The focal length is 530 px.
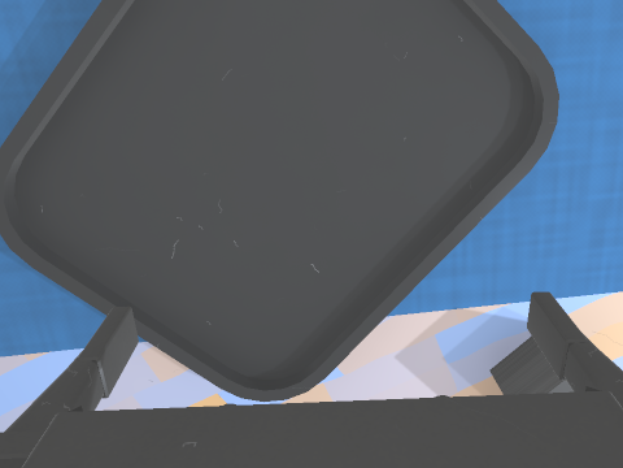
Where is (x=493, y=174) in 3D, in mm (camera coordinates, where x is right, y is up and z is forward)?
(91, 29, 259)

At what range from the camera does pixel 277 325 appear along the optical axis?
0.936ft

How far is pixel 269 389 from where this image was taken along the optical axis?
28.9cm

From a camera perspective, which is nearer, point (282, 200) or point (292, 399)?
point (282, 200)

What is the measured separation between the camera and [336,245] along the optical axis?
27.0cm

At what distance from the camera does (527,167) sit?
0.248 meters

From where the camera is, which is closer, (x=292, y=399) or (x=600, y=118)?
(x=600, y=118)

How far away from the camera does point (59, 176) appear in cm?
25.5

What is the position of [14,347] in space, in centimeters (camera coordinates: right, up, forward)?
(-15.7, -6.1, 29.0)

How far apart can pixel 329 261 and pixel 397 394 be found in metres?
0.096

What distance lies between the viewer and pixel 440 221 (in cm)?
26.7

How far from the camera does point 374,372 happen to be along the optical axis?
30.2cm

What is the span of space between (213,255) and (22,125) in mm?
101

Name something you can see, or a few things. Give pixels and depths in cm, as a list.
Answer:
- tray (269, 169): 25.6 cm

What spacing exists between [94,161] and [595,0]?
24.3 cm

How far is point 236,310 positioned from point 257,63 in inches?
4.94

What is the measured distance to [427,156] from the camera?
255mm
